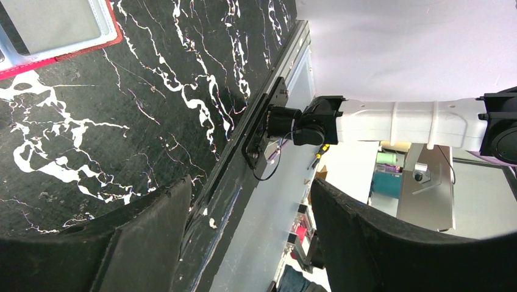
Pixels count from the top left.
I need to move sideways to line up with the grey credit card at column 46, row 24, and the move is 131 mm left.
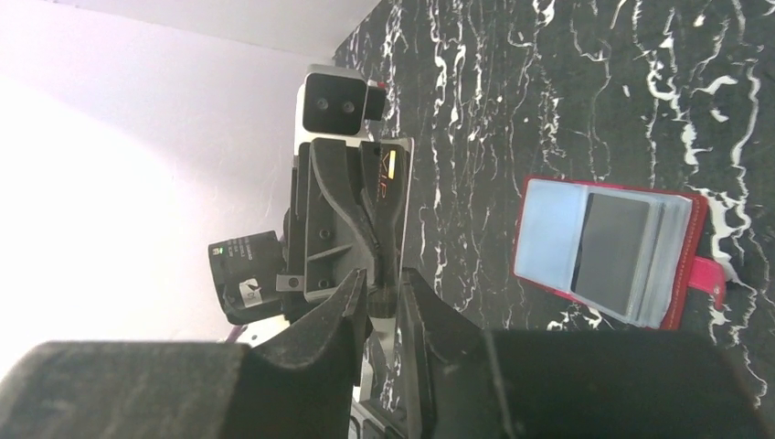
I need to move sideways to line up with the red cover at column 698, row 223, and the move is 219 mm right.
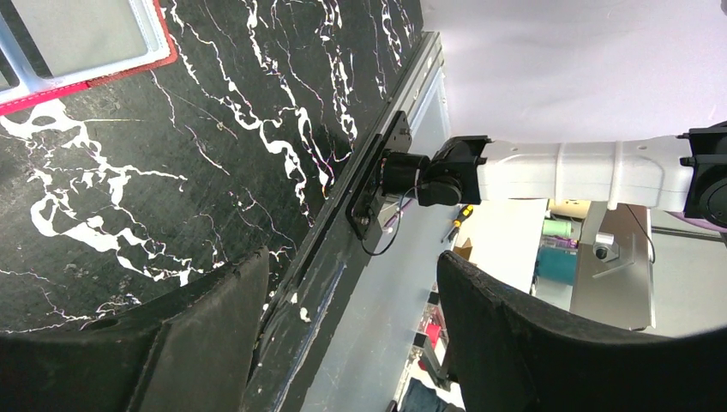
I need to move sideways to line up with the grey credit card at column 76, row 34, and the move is 133 mm left.
